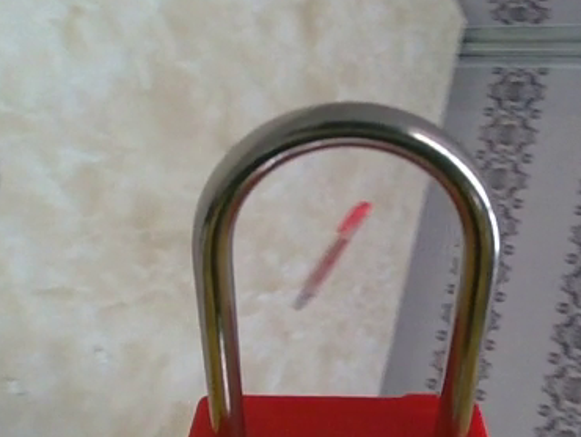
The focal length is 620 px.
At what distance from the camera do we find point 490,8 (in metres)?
0.767

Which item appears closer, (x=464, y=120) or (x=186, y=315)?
(x=186, y=315)

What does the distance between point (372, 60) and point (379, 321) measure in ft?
0.892

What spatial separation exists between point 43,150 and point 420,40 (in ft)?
1.593

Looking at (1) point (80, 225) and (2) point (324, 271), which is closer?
(1) point (80, 225)

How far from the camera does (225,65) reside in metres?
0.389

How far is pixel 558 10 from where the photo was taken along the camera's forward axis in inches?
28.97

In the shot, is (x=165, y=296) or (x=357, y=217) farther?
(x=357, y=217)

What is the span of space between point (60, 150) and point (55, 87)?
0.091 ft

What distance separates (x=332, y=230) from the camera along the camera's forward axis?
0.538 m

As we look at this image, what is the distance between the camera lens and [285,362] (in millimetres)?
493

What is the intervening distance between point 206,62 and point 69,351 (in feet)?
0.590

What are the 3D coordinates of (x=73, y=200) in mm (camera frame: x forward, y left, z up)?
(300, 102, 8)

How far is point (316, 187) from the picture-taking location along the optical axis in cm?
50.6

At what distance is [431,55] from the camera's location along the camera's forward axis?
27.72 inches

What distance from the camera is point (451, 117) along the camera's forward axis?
825 mm

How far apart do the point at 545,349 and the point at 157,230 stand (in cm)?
51.5

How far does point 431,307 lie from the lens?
0.753m

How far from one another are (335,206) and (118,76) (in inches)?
10.27

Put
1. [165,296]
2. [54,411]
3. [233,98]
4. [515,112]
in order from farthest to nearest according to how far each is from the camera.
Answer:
[515,112] → [233,98] → [165,296] → [54,411]

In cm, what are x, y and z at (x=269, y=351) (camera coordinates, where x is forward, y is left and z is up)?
(47.1, 1.6, -10.2)

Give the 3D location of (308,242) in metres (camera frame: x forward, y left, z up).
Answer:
(0.506, -0.015, -0.020)

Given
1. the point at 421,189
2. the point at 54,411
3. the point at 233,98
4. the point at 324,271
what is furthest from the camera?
the point at 421,189
